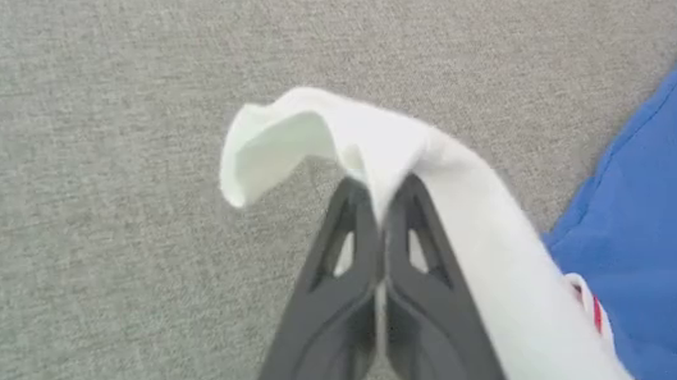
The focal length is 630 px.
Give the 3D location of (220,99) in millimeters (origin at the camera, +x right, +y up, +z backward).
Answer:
(-39, 30, -213)

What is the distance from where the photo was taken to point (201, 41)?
22.2 centimetres

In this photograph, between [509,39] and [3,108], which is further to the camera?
[509,39]

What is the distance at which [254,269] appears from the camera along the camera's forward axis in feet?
0.625

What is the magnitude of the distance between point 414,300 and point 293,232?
0.401ft

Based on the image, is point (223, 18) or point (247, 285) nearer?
point (247, 285)

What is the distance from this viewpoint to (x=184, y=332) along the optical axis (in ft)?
0.585

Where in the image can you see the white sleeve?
(484, 273)

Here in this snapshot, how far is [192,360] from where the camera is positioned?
17.6 cm

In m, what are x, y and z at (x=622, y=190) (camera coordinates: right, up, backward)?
(0.109, -0.001, -0.237)

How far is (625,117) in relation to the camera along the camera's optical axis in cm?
26.4

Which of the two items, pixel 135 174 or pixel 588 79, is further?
pixel 588 79

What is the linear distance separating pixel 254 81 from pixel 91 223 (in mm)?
70

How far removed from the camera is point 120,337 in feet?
0.569

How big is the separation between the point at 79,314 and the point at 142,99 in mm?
68

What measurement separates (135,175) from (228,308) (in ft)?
0.156

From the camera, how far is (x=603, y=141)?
254 mm

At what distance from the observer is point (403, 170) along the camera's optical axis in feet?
0.320
